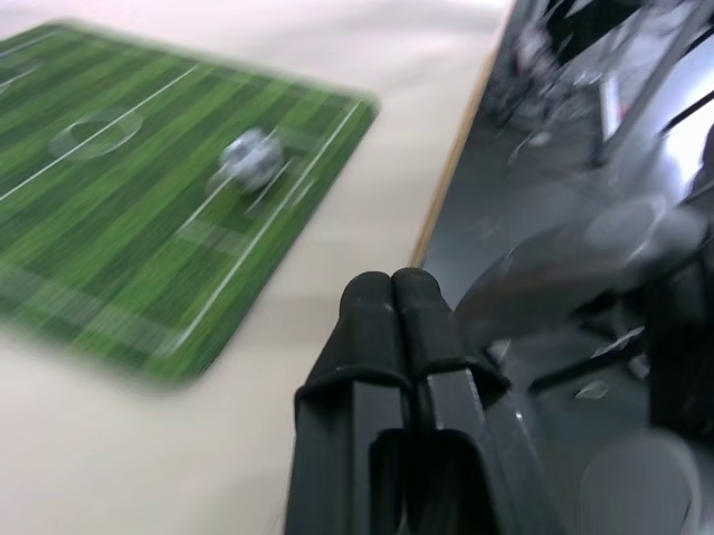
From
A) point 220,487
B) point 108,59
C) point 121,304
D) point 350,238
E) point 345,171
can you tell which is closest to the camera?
point 220,487

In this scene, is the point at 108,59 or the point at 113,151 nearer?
the point at 113,151

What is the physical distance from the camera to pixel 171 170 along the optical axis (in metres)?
0.199

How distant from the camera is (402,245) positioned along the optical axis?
0.579 ft

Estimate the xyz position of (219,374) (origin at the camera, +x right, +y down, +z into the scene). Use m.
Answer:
(-0.042, 0.033, 0.133)

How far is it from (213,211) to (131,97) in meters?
0.115

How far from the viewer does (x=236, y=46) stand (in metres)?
0.299

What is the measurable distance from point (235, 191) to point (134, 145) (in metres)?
0.064

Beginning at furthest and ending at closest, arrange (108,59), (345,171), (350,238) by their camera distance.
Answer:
(108,59) → (345,171) → (350,238)

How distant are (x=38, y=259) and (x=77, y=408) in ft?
0.220

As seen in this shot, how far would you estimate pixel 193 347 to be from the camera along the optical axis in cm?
13.8

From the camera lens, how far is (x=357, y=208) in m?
0.189

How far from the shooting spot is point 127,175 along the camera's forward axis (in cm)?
19.5

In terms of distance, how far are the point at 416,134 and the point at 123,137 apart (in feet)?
0.485

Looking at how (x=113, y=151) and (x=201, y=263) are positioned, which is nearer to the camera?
(x=201, y=263)

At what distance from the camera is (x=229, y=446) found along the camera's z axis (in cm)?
11.9

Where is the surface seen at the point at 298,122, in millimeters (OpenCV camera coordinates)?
(-31, -77, 233)

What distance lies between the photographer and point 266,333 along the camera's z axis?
0.144 metres

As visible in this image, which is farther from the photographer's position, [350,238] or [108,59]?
[108,59]

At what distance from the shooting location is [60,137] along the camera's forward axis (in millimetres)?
213

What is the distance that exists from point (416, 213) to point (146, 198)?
114 mm

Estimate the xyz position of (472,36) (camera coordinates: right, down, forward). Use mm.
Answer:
(87, -176, 331)
